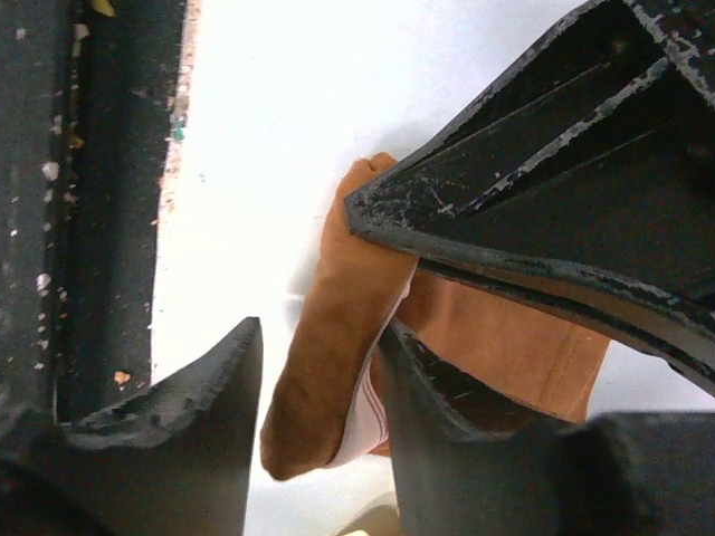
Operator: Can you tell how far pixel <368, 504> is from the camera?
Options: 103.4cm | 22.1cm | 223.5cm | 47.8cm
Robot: 22.1cm
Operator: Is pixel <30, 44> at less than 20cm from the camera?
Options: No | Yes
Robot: Yes
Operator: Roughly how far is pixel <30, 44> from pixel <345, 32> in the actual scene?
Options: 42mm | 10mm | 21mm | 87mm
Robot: 87mm
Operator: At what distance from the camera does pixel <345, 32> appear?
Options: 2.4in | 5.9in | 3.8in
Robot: 5.9in
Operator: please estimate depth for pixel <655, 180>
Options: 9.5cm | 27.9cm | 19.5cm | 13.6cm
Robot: 9.5cm
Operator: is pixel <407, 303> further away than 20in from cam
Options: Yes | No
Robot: No
